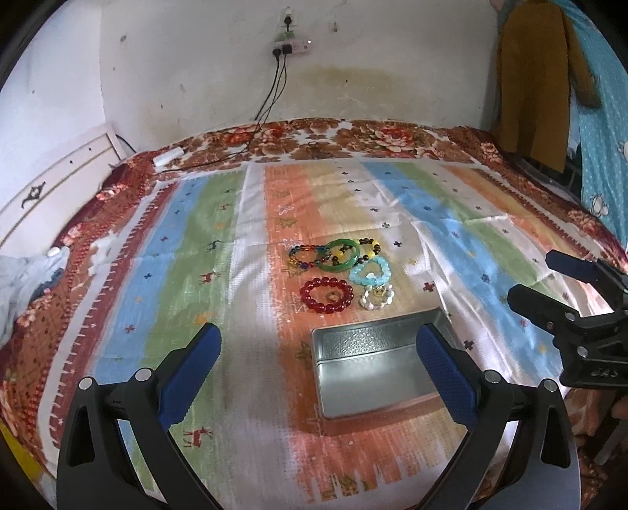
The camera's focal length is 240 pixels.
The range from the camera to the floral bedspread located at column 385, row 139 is 90 cm.
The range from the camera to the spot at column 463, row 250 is 41 cm.
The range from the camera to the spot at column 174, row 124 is 86 cm.
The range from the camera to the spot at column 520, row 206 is 59 cm.
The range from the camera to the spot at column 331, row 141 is 89 cm.
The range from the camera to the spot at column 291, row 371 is 25 cm.
